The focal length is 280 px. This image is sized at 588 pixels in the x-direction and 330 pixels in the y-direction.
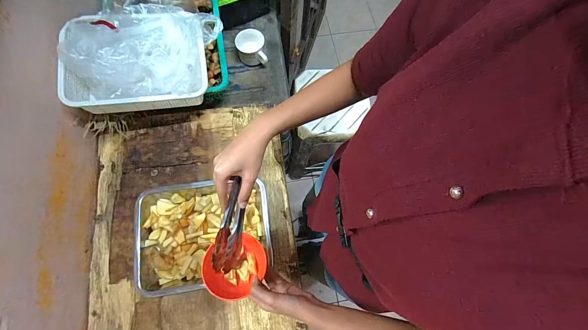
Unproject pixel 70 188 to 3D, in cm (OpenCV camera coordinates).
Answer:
(-46.4, 5.0, 57.5)

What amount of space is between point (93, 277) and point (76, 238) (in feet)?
0.32

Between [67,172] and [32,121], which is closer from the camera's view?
[32,121]

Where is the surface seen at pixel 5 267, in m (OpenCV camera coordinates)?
(-0.435, 0.154, 0.418)

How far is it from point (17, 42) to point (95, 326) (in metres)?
0.56

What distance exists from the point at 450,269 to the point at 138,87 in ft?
2.08

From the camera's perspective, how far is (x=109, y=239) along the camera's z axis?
0.61m

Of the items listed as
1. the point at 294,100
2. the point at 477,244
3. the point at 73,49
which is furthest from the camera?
the point at 73,49

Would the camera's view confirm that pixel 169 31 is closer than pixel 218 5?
Yes

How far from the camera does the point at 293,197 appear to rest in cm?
139.9

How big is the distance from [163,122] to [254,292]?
480mm

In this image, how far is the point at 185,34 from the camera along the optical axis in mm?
608

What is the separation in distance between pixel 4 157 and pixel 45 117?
5.46 inches

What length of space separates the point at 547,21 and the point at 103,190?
76.8 centimetres

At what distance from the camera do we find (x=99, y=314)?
0.57m

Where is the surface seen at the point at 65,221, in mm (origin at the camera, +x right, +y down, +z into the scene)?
(-442, 110, 536)

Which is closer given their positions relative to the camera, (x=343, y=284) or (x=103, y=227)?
(x=343, y=284)

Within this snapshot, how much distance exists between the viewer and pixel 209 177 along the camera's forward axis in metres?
0.68

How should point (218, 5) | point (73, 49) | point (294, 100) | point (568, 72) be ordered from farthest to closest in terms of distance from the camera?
point (218, 5)
point (73, 49)
point (294, 100)
point (568, 72)

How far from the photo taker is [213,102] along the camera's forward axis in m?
0.78

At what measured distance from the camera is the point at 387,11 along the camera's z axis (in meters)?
1.85

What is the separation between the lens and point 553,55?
6.44 inches

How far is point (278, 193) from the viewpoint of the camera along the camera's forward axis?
2.152ft
